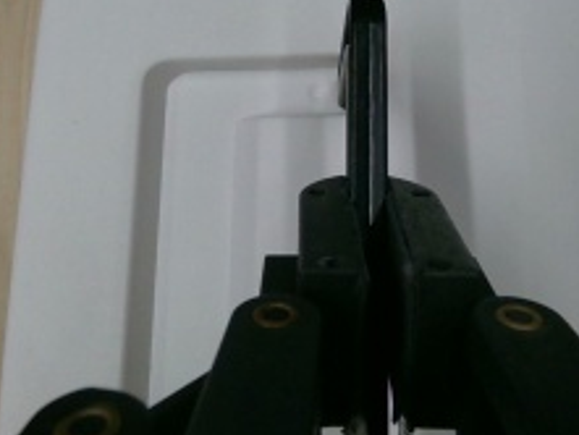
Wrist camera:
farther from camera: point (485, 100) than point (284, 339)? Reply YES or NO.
YES
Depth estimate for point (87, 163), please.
Around 5.9 inches.
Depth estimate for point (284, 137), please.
It's about 5.8 inches away.
